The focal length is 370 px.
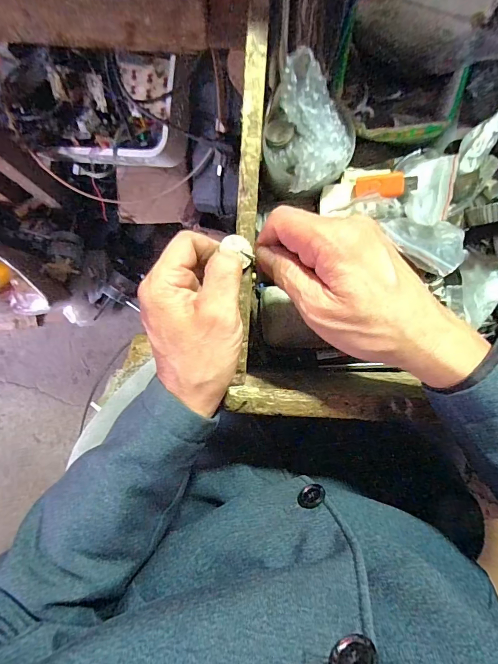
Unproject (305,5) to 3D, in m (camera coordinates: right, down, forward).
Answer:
(0.043, -0.250, 0.287)

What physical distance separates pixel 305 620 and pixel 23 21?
50.3 cm

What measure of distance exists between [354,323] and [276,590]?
151mm

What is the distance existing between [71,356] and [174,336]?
0.827 metres

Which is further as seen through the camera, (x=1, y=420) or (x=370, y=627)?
(x=1, y=420)

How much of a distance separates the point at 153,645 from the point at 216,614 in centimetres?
3.2

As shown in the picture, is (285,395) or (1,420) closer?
(285,395)

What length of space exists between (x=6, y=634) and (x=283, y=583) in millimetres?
184

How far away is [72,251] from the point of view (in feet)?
2.834

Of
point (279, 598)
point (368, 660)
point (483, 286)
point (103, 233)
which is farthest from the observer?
point (103, 233)

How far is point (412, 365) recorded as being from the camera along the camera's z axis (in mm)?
221

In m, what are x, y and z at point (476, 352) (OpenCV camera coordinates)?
(0.135, 0.012, 0.222)

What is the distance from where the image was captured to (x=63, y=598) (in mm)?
244

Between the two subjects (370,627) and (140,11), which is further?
(140,11)

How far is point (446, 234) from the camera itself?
30.3 cm

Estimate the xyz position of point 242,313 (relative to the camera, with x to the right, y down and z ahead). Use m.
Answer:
(-0.004, -0.013, 0.275)

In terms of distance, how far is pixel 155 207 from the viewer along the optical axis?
801 millimetres

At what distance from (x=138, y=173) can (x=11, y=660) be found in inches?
30.03

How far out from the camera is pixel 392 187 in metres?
0.317

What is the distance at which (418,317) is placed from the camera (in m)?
0.217

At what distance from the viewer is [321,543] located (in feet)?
0.830

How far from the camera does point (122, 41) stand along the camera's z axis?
35.1 cm

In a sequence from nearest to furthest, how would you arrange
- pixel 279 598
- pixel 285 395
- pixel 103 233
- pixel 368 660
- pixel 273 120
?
pixel 368 660
pixel 279 598
pixel 285 395
pixel 273 120
pixel 103 233
